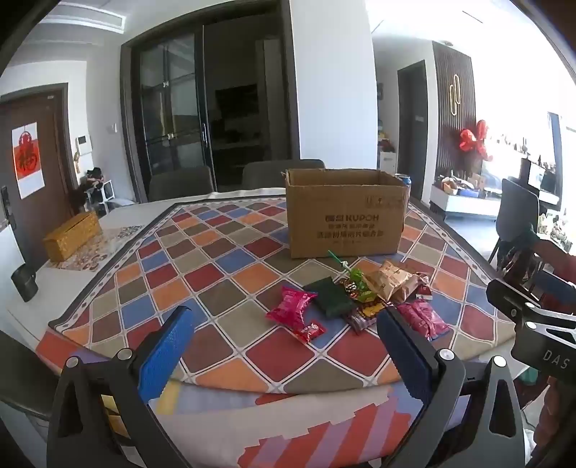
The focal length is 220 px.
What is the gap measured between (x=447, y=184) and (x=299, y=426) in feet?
8.756

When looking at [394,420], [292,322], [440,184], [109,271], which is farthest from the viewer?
[440,184]

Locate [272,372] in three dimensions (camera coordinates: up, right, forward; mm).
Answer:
(-151, -15, 231)

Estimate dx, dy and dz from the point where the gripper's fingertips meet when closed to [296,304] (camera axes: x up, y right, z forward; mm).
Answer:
(-48, 15, 170)

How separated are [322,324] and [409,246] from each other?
0.305 m

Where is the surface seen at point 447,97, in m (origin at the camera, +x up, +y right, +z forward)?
(1.733, 1.906, 1.624)

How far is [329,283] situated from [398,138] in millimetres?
3663

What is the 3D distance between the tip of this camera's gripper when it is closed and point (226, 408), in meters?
0.169

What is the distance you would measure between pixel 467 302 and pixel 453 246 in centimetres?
20.9

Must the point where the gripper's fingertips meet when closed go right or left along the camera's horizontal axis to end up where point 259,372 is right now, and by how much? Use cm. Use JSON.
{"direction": "left", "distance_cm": 3.1}

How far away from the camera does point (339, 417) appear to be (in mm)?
174

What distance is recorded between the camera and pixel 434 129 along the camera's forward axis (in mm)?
1954

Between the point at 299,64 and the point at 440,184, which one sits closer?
the point at 299,64

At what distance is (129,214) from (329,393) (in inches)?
40.85

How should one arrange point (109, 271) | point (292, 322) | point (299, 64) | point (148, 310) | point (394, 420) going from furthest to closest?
point (299, 64) > point (109, 271) > point (148, 310) > point (292, 322) > point (394, 420)

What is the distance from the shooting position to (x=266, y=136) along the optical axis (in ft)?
5.538

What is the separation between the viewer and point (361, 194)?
0.362 metres

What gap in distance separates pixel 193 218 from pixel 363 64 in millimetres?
1569

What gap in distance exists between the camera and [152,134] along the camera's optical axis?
1560 millimetres

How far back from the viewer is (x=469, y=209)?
1.921 meters

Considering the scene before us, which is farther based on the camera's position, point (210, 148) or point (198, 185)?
point (210, 148)

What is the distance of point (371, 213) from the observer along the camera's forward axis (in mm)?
380

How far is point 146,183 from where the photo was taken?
5.777 feet

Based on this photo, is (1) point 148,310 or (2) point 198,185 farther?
(2) point 198,185

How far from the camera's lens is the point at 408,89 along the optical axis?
243.0 cm

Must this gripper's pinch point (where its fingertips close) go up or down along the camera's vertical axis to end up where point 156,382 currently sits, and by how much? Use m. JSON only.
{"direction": "down", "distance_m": 0.017}

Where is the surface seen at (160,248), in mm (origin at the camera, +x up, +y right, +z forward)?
(-10, -329, 517)
